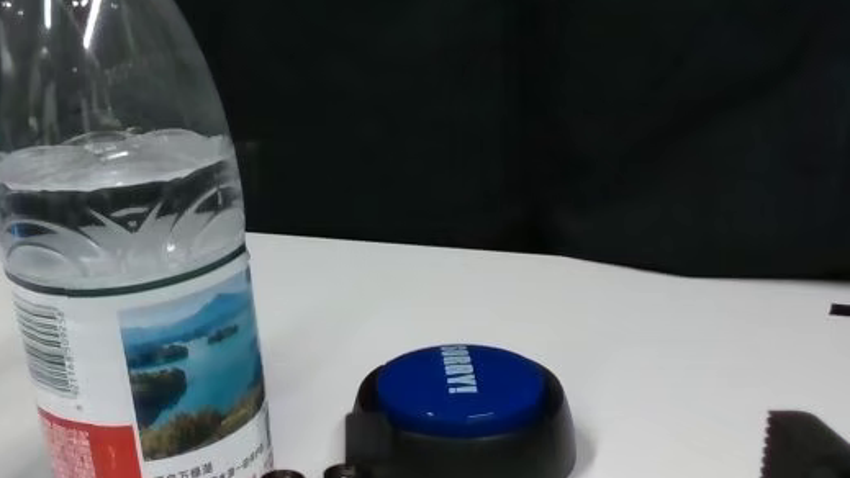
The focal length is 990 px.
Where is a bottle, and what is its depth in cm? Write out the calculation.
Location: (108, 171)
Opposite edges: (13, 286), (245, 253)
Span in the image = sqrt((245 - 13)^2 + (286 - 253)^2) = 234 px
True span ≈ 5.7 cm
Depth = focal length * true span / span in the image = 990 * 5.7 / 234 = 24.1 cm
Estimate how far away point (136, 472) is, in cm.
25.0
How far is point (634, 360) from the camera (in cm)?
46.7
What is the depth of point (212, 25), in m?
0.615
